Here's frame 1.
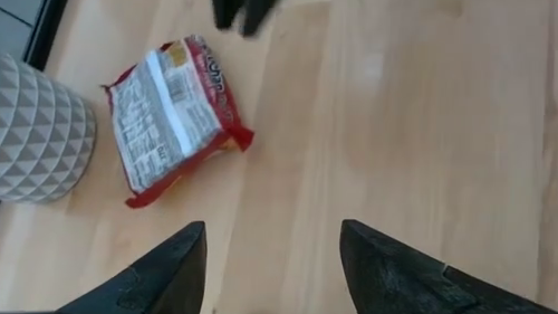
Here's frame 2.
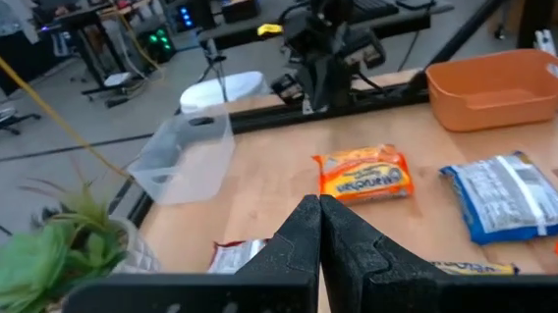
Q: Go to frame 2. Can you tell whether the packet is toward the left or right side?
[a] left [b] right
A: b
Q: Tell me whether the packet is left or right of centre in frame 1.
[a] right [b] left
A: b
